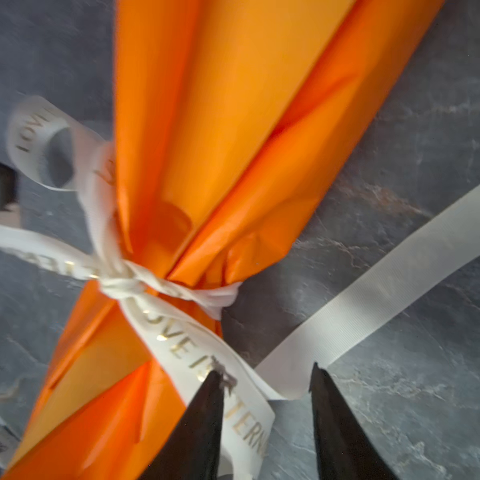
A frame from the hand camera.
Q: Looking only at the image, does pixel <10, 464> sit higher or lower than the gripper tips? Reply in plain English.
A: Pixel <10, 464> is lower in the image.
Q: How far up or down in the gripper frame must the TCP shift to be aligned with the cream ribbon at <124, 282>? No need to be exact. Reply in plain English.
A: From the hand camera's perspective, the cream ribbon at <124, 282> is offset from the gripper centerline by 2cm up.
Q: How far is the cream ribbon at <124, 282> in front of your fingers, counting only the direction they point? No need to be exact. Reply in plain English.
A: Along the tool axis, the cream ribbon at <124, 282> sits beyond the tool tip by 3cm.
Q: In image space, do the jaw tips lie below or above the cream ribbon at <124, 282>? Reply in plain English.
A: In the image, the jaw tips are below the cream ribbon at <124, 282>.
